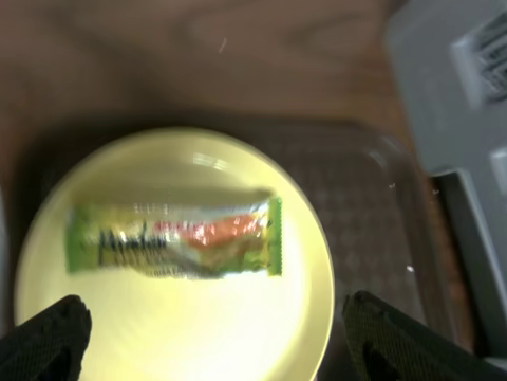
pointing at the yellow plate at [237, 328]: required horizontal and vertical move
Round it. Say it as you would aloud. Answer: right by two centimetres, then down by ten centimetres
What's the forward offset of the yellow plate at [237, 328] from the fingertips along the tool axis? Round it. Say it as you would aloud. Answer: nine centimetres
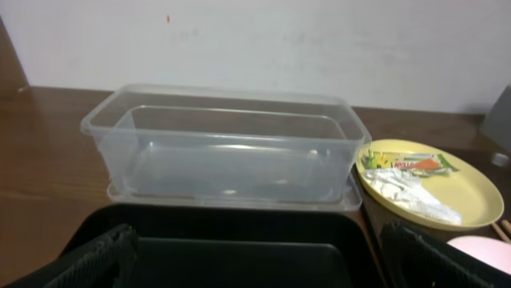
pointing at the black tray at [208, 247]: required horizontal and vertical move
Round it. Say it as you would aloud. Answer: left by five centimetres, then down by fourteen centimetres
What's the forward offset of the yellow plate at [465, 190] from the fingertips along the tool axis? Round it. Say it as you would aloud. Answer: twenty-three centimetres
